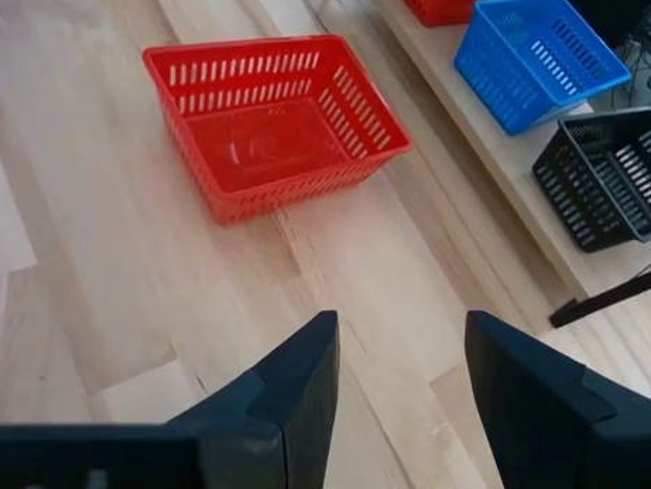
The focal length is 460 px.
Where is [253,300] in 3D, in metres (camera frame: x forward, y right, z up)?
(0.291, -0.044, -0.035)

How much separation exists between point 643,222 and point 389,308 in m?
0.27

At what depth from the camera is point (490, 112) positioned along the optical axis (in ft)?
1.30

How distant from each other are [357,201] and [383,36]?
0.22 meters

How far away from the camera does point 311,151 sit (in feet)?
1.19

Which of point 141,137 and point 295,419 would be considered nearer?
point 295,419

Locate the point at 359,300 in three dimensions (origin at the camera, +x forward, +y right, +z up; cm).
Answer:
(31.5, 2.4, -3.8)

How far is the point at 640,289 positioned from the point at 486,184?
0.16 m

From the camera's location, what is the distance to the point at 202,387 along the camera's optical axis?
257mm

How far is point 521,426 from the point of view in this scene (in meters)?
0.07

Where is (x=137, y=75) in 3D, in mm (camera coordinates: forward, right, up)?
(342, -134, 121)

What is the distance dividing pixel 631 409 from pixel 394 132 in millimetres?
291

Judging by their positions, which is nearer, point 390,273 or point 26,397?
point 26,397

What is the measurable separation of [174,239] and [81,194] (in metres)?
0.06

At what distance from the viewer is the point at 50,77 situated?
12.48 inches

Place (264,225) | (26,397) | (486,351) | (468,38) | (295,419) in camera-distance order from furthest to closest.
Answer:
(468,38) → (264,225) → (26,397) → (486,351) → (295,419)

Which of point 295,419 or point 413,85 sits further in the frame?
point 413,85

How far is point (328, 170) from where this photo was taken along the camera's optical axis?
11.77 inches

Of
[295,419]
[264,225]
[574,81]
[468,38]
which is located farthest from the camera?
[574,81]

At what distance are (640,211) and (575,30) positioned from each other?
7.52 inches

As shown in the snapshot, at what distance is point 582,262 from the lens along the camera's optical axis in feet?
1.15

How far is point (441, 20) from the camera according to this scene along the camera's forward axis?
42.2 cm

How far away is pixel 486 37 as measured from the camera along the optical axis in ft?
1.21
